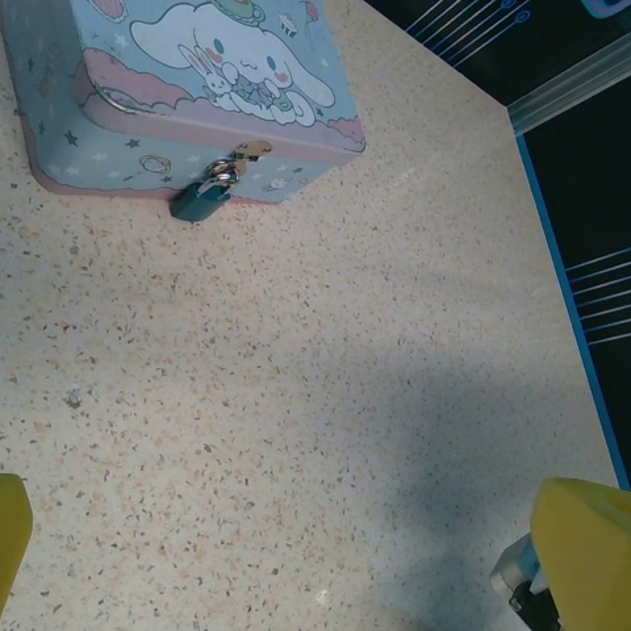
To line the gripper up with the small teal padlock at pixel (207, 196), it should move 40mm left and 4mm up.
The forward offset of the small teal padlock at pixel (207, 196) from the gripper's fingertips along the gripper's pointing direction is 207mm.
